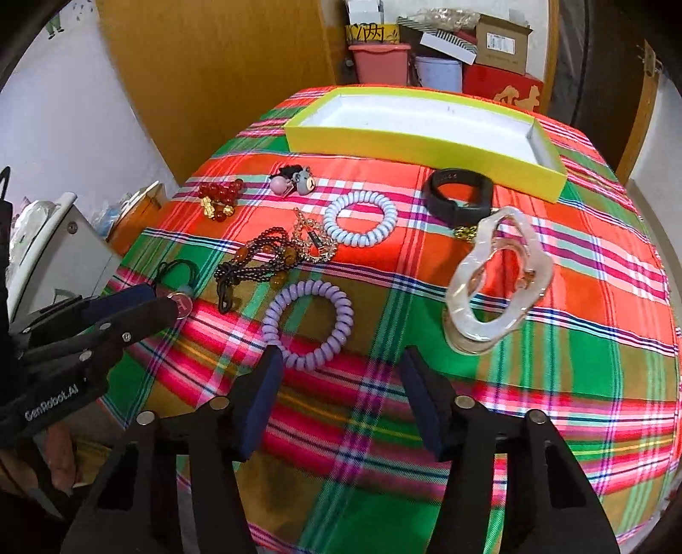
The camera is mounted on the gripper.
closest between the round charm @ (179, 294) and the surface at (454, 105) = round charm @ (179, 294)
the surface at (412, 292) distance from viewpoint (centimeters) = 14.9
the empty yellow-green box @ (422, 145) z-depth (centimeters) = 19.8
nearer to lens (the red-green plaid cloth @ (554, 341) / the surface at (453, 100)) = red-green plaid cloth @ (554, 341)
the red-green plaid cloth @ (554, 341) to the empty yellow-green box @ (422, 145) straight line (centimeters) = 18.5
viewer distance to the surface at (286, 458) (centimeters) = 10.7
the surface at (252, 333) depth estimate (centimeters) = 14.9
